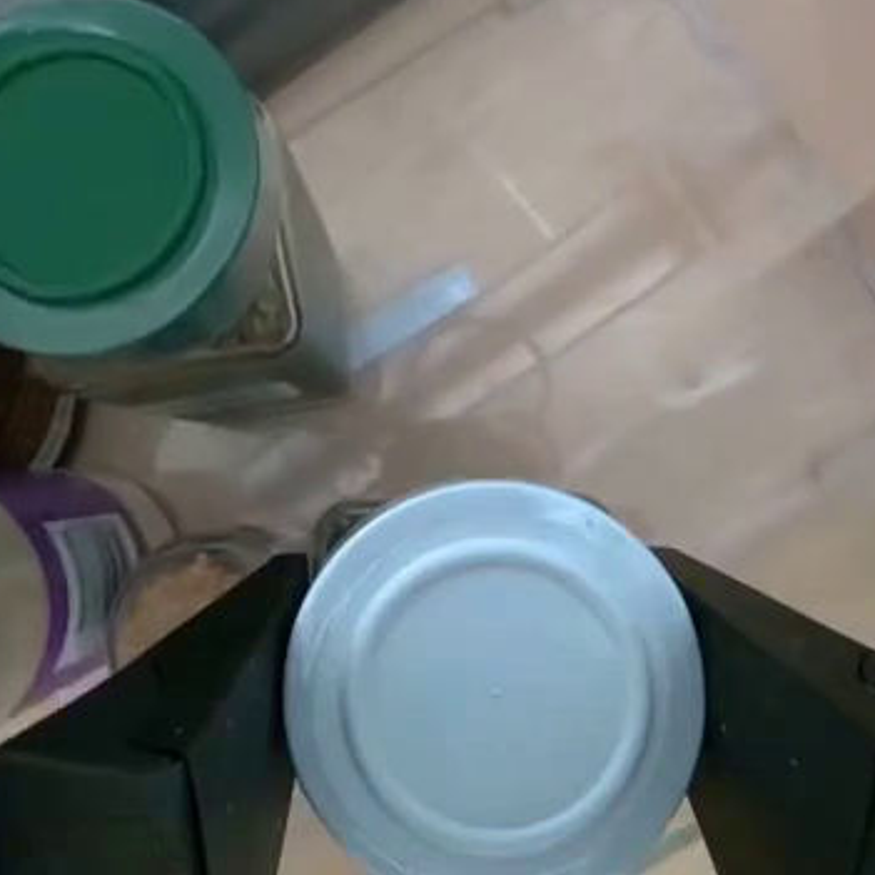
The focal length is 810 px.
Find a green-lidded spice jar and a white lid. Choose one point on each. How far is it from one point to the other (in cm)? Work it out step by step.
Green-lidded spice jar: pixel (118, 238), depth ≈ 9.1 cm
White lid: pixel (494, 666), depth ≈ 8.3 cm
Gap across the image ≈ 6.2 cm
Depth gap = 9.1 - 8.3 = 0.8 cm
Total distance = √(gap across the image² + depth gap²) = √(6.2² + 0.8²) = 6.3 cm
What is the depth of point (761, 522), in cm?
19.6
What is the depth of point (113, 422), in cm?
20.5
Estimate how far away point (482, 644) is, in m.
0.083
